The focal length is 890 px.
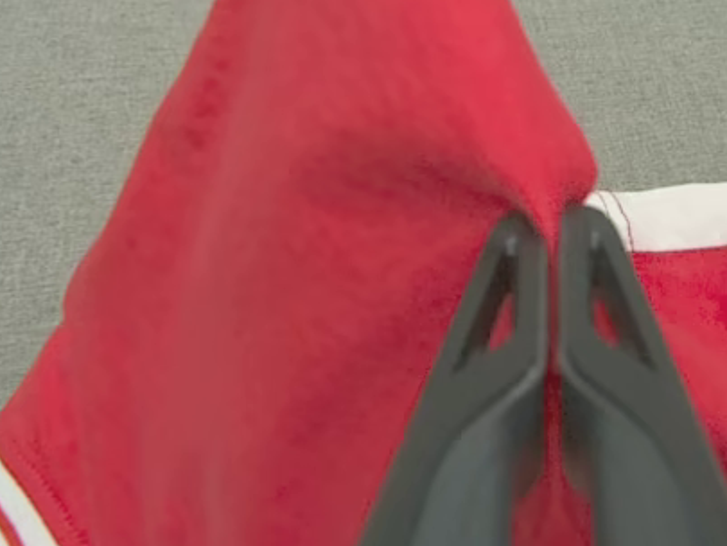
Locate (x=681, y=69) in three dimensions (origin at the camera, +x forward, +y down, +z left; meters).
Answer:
(0.354, -0.086, -0.134)

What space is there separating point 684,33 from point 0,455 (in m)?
0.299

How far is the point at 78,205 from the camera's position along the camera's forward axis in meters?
0.324

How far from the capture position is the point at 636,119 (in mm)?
338

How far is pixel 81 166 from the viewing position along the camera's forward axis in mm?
333

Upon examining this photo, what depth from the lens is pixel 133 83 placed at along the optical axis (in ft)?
1.164

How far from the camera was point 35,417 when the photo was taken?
0.270 m

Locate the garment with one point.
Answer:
[302, 237]

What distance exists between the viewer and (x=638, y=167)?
0.325 meters

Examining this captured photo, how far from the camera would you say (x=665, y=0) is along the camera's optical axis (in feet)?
1.235

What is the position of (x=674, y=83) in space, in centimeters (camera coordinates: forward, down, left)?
(34.9, -7.9, -12.9)

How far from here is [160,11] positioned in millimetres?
379
